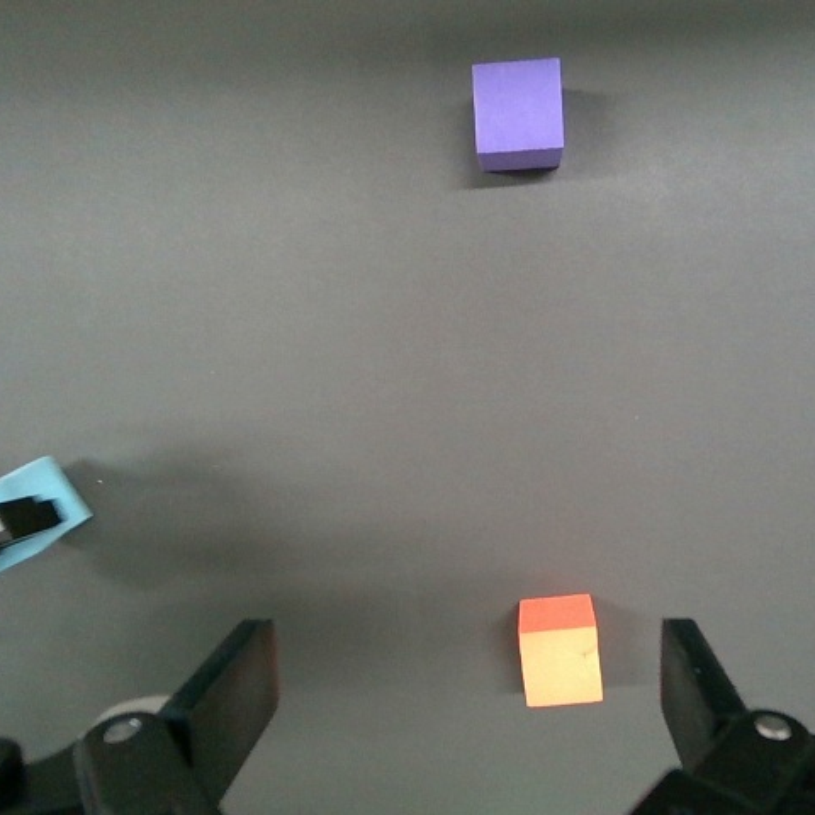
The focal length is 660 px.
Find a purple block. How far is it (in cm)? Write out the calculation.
Location: (515, 94)
Edges: (476, 117), (561, 112)
Span in pixels = √((561 − 476)² + (117 − 112)²) = 85 px
True span ≈ 6.0 cm
Depth = focal length × true span ÷ span in pixels = 660 × 6.0 ÷ 85 = 46.6 cm
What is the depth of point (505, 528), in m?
0.563
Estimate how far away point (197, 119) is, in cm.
52.8
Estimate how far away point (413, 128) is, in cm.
52.2
